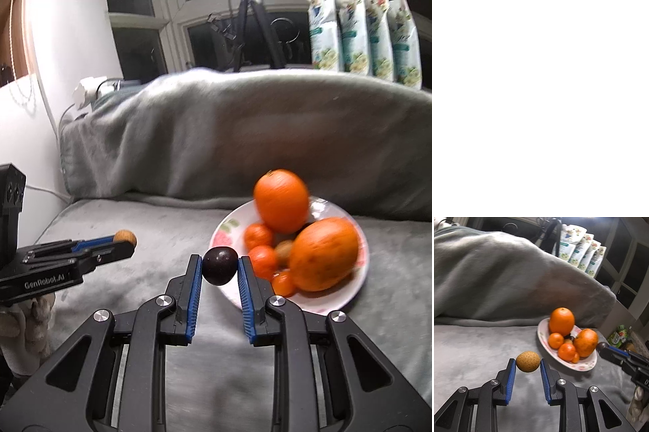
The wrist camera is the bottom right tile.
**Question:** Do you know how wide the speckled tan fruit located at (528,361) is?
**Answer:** 2.7 centimeters

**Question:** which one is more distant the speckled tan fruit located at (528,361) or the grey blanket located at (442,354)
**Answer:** the grey blanket

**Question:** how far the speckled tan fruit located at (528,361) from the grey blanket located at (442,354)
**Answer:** 16.4 centimeters

